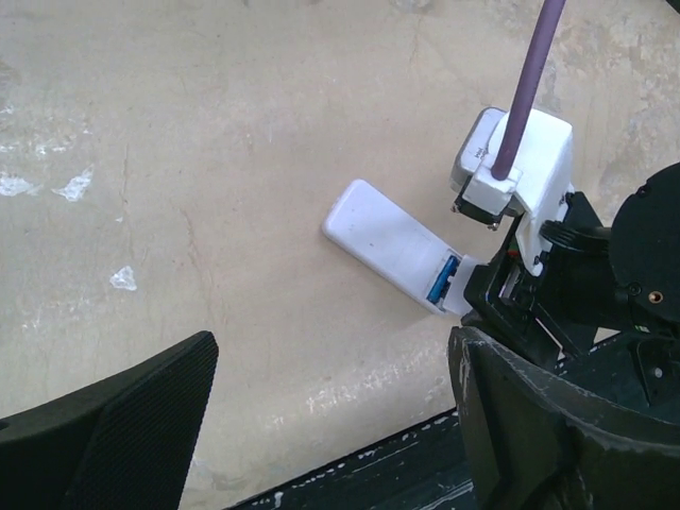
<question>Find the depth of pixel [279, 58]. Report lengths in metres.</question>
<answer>0.368 metres</answer>
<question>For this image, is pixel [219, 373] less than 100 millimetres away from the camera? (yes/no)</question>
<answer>no</answer>
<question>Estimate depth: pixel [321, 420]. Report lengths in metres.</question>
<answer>0.358 metres</answer>
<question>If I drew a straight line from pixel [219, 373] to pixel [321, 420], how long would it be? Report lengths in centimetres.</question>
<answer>8.8 centimetres</answer>
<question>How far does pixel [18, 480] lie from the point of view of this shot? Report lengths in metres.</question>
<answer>0.060 metres</answer>
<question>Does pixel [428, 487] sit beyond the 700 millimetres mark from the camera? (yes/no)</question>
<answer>no</answer>
